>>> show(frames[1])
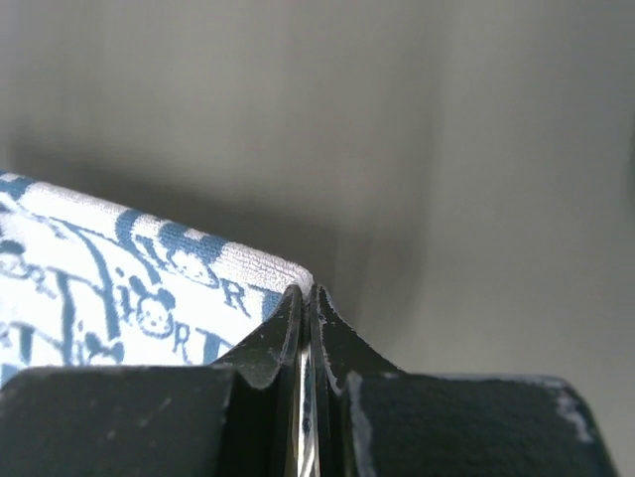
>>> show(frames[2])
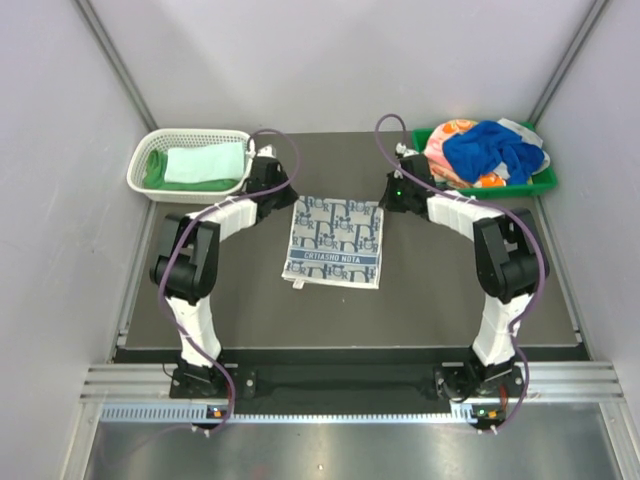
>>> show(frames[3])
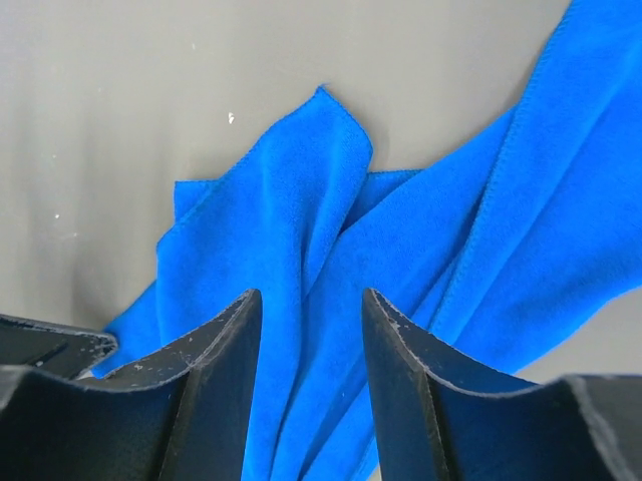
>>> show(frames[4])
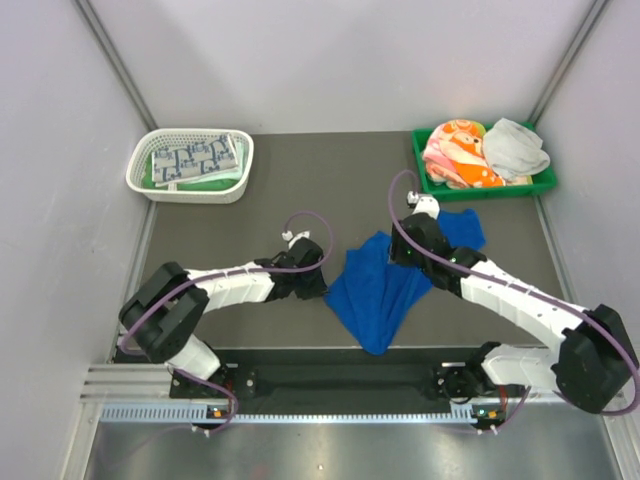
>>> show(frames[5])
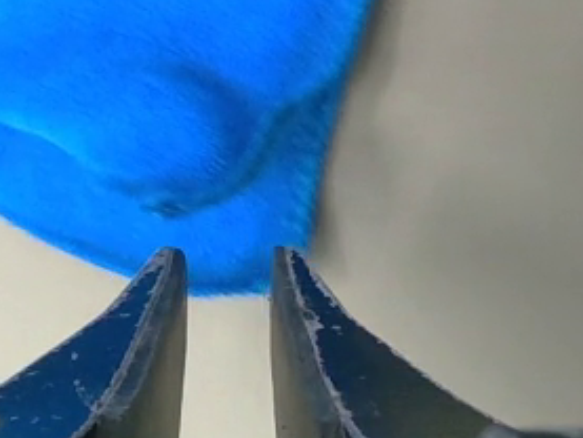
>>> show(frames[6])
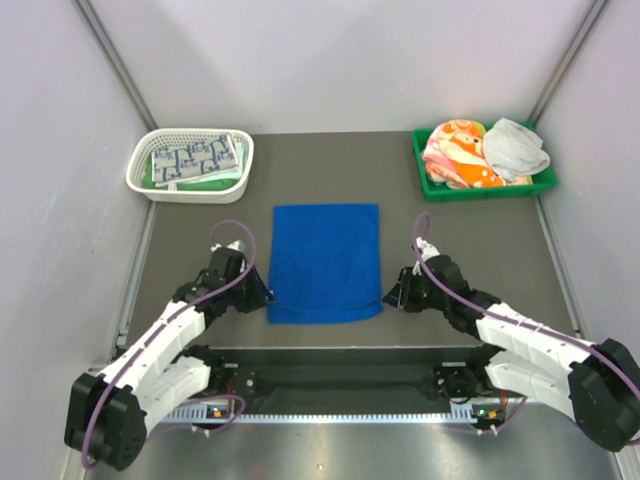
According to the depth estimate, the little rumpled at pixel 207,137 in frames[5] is 17.7 centimeters from the camera.
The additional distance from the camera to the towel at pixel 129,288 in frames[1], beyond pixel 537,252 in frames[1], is 5.0 centimeters.
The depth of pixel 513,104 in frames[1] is 16.1 centimeters.
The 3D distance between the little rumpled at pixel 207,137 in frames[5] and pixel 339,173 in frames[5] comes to 3.0 centimeters.
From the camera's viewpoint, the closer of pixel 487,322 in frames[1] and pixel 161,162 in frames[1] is pixel 487,322 in frames[1].
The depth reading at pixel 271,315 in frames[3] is 24.8 centimeters.
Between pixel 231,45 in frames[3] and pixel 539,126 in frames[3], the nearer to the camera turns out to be pixel 539,126 in frames[3].
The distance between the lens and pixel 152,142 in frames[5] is 18.2 centimeters.
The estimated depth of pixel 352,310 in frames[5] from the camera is 18.6 centimeters.
